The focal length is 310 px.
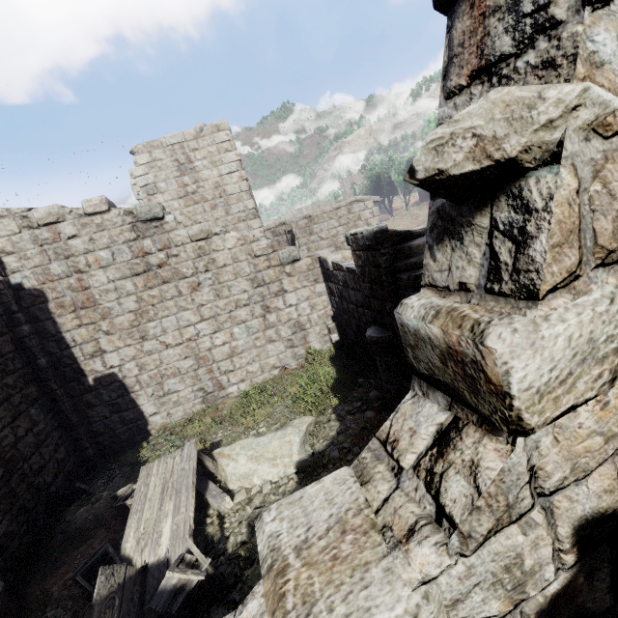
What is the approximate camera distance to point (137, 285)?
29.9 feet

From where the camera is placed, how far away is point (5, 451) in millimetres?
6797

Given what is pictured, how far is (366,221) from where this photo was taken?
52.0 ft

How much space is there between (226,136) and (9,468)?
42.6ft

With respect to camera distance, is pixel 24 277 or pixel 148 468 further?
pixel 24 277

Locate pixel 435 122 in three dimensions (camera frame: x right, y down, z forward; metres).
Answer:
(16.99, -25.19, 41.66)

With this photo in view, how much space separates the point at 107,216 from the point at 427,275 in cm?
965

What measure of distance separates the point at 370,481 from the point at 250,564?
4170 millimetres

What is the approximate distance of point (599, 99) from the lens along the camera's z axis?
1076 mm

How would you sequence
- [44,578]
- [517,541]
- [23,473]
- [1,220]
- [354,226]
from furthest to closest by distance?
[354,226]
[1,220]
[23,473]
[44,578]
[517,541]

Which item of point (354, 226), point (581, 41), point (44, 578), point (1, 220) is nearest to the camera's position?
point (581, 41)

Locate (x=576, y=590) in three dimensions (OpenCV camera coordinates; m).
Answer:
(1.35, 1.42, 1.56)

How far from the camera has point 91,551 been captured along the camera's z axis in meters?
6.00

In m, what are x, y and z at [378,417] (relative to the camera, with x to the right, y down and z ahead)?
(1.49, 2.34, 6.66)

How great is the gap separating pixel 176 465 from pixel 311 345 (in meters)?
5.82

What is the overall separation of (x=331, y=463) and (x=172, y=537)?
114 inches

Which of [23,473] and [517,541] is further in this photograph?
[23,473]

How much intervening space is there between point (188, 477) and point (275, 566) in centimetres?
501

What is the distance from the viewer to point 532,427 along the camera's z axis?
124cm

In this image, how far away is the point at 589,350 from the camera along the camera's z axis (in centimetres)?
127

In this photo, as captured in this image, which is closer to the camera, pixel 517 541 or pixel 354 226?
pixel 517 541

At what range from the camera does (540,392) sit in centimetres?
123

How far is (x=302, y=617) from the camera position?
4.14 feet
